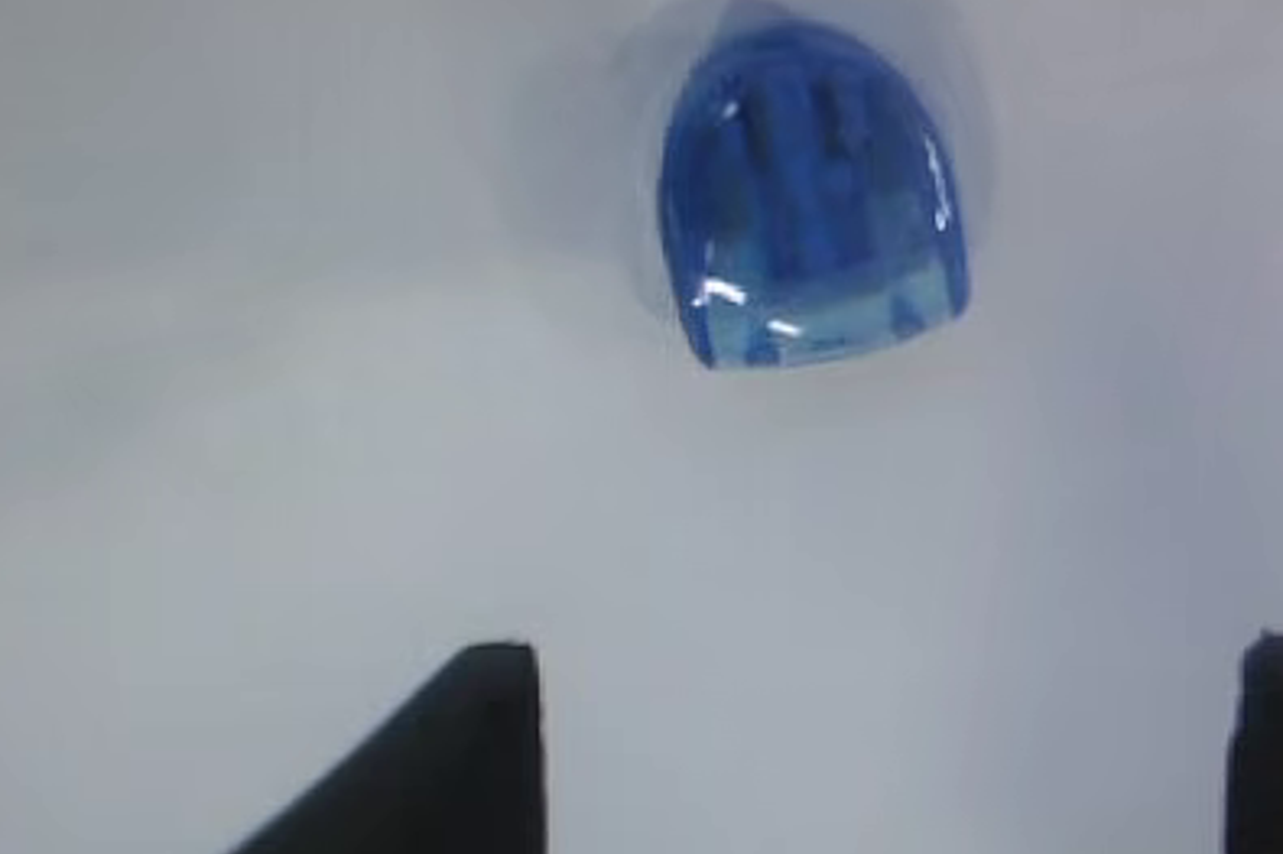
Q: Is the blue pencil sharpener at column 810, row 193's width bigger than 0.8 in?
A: yes
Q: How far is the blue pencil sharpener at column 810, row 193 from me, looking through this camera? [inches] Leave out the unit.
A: 7.3
